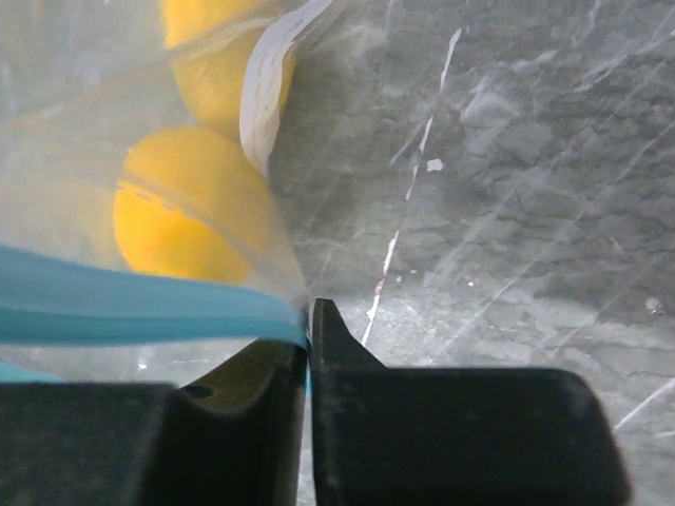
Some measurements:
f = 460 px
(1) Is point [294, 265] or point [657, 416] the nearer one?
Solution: Comparing point [294, 265] with point [657, 416], the nearer to the camera is point [657, 416].
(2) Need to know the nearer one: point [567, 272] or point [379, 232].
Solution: Looking at point [567, 272] and point [379, 232], the camera sits closer to point [567, 272].
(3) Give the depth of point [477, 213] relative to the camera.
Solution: Point [477, 213] lies at roughly 0.220 m from the camera.
